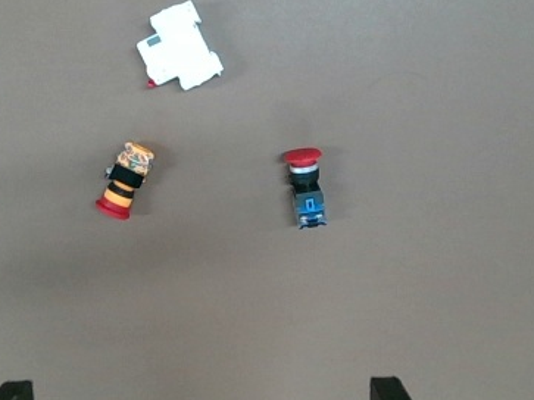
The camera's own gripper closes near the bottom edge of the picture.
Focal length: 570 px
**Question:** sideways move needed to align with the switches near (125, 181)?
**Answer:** left by 10 centimeters

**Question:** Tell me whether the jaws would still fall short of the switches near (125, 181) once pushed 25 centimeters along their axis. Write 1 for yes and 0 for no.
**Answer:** 1

